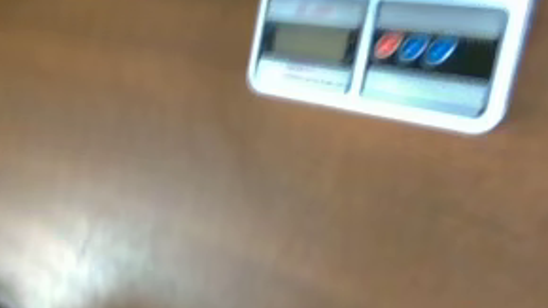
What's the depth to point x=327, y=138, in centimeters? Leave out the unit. 39.2
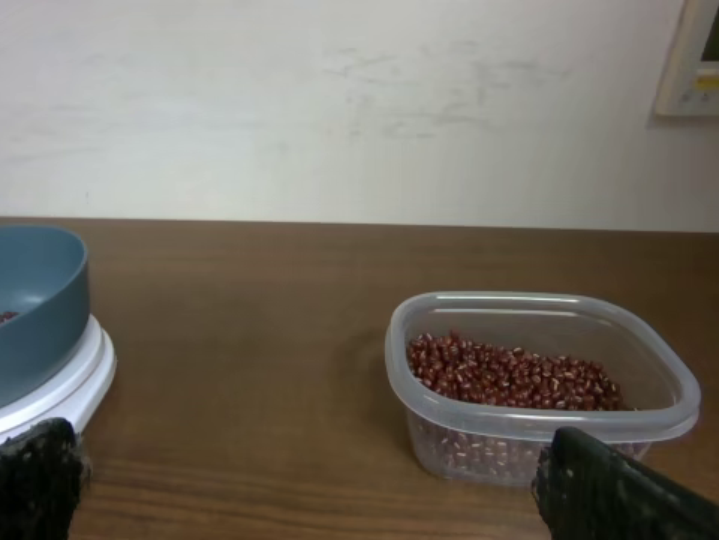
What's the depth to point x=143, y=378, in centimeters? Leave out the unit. 35.9
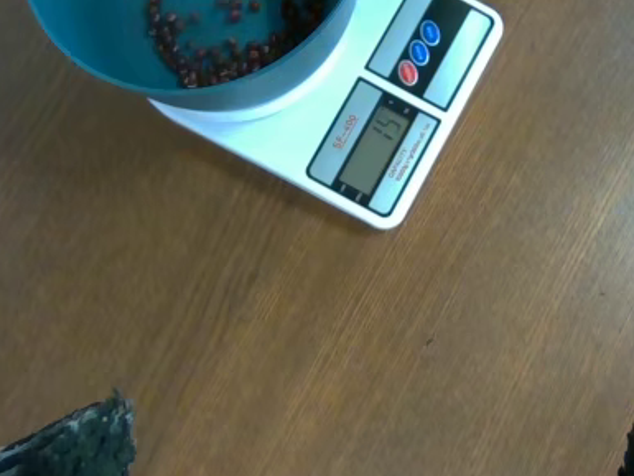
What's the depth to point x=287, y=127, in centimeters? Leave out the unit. 32.1
